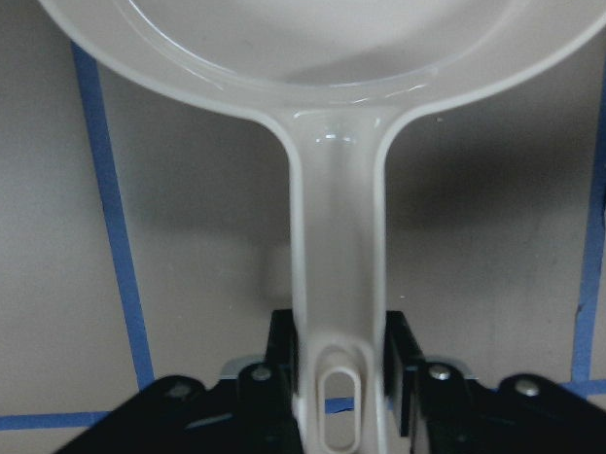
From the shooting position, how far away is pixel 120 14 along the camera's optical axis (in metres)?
0.178

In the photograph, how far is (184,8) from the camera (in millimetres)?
187

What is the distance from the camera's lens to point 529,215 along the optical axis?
0.728 ft

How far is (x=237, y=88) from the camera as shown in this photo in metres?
0.190

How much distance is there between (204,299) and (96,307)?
5.6 centimetres

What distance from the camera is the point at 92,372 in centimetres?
24.8

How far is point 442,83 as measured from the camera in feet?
0.581

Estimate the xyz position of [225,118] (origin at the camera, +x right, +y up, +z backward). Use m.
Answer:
(-0.036, 0.050, -0.210)

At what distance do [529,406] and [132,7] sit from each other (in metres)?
0.194

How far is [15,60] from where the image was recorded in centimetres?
20.3

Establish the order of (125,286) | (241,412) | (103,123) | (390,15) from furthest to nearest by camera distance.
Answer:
(125,286) > (103,123) > (390,15) > (241,412)

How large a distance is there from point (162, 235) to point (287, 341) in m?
0.119

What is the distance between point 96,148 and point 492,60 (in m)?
0.176

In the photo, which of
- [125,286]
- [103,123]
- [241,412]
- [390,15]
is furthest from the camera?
[125,286]

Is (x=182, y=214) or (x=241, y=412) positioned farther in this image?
(x=182, y=214)

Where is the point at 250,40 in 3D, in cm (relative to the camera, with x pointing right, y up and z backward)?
(-2.2, 7.9, -19.3)

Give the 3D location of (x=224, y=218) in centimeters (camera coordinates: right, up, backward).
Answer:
(-3.9, 0.4, -22.3)

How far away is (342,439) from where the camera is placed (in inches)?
6.59

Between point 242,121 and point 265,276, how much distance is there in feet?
0.255

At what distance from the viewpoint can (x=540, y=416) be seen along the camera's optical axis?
97 mm

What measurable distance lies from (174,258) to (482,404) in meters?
0.169

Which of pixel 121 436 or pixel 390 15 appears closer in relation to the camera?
pixel 121 436

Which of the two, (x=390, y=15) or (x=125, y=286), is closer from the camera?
(x=390, y=15)
